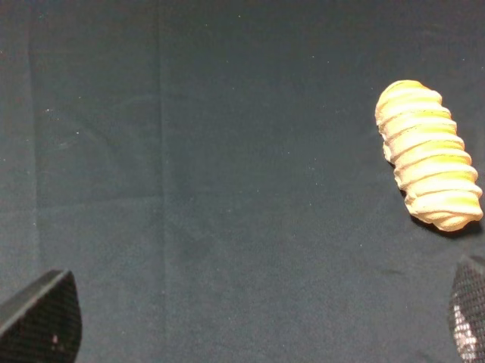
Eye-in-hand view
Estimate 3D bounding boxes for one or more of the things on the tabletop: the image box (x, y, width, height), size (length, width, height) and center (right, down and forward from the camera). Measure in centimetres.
spiral pastry roll: [375, 80, 108, 151], [13.8, 5.6, 4.0], [15.6, -2.3, 39.7] cm

